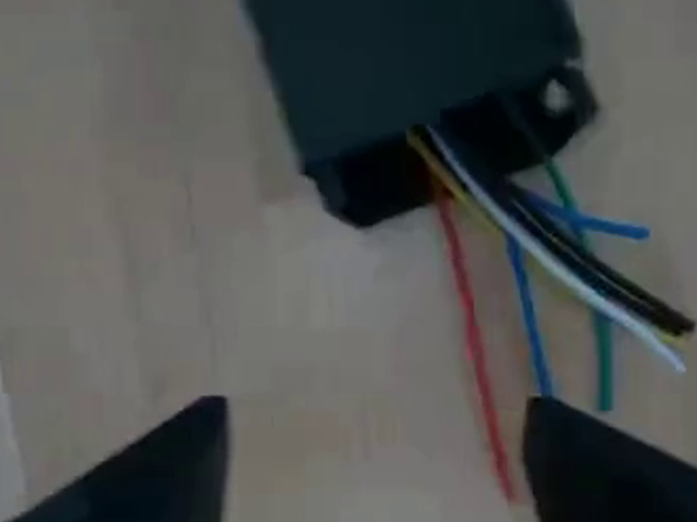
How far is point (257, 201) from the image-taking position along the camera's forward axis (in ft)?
0.57

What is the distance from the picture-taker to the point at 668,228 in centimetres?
16.1

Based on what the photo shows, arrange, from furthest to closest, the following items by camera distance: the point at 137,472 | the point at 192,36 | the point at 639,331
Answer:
1. the point at 192,36
2. the point at 639,331
3. the point at 137,472

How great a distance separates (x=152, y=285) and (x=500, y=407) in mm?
93

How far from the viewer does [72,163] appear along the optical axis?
0.18 m

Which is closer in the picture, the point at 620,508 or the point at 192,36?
the point at 620,508

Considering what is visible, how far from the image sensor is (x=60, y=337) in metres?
0.18

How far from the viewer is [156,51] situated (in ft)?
0.60

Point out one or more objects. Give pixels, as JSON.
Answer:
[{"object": "black duct", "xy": [392, 49]}]

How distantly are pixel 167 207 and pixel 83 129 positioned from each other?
0.110 feet

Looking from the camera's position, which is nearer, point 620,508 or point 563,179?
point 620,508

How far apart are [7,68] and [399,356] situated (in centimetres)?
13.5

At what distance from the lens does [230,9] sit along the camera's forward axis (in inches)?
7.15

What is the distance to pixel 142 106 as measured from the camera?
0.18 meters

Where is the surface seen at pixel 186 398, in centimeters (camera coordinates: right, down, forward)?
(-4.2, 3.6, 17.2)

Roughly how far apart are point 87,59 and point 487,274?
0.399ft

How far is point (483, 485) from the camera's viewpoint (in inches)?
6.31

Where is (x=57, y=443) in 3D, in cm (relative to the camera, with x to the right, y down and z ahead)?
(-7.8, 4.9, 17.6)
